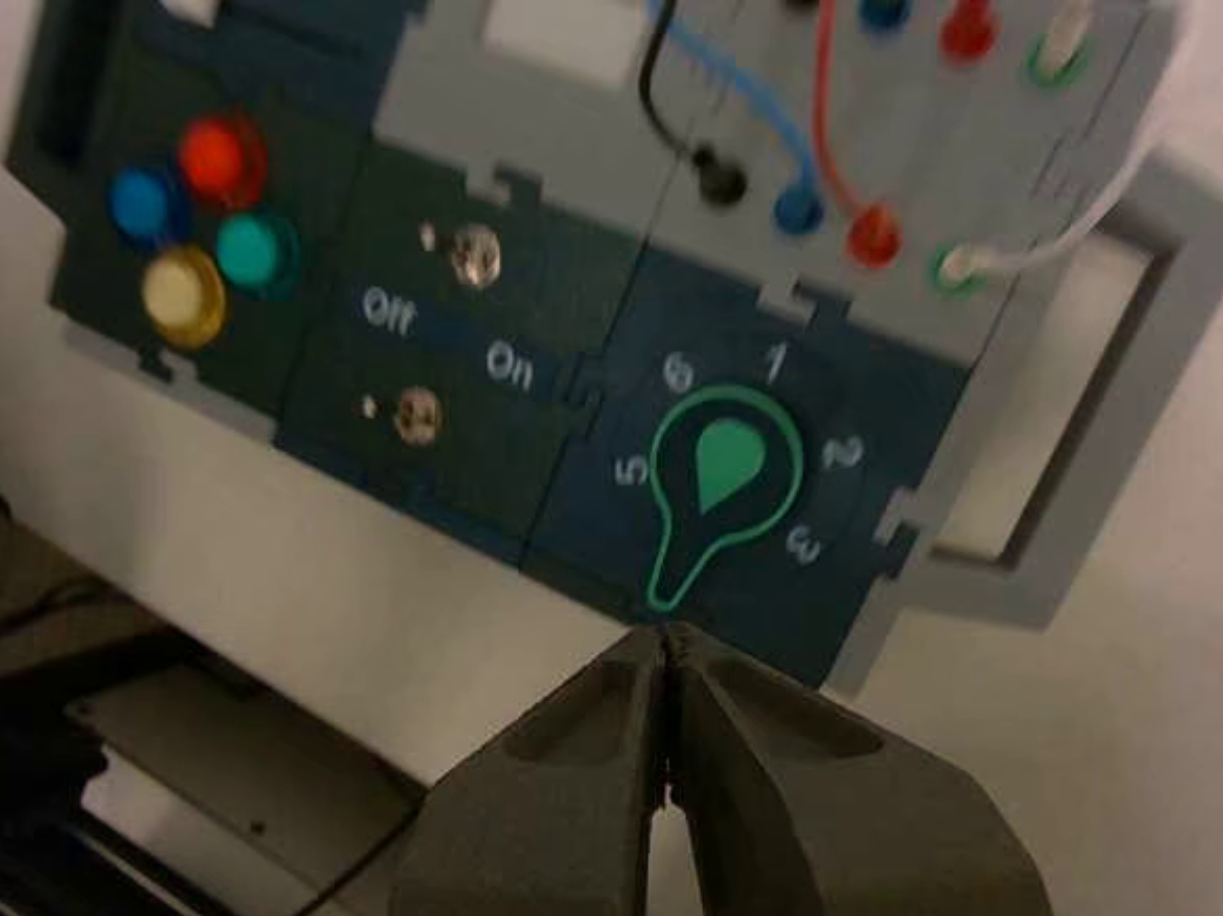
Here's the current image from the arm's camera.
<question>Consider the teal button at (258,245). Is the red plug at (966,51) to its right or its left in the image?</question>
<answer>right</answer>
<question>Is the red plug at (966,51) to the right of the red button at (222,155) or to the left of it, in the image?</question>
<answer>right</answer>
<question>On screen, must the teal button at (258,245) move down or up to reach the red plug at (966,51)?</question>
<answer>up</answer>
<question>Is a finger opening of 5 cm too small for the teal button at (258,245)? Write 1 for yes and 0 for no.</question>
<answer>0</answer>
